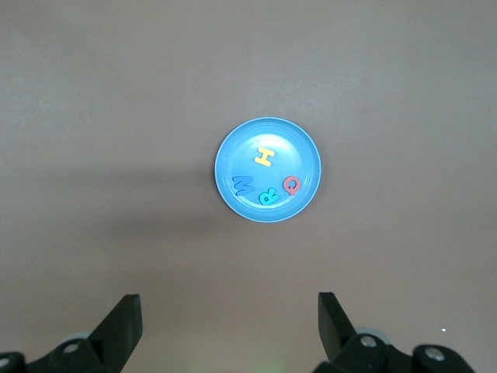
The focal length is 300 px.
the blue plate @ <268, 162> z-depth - 57.3 cm.
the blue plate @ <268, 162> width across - 19.6 cm.
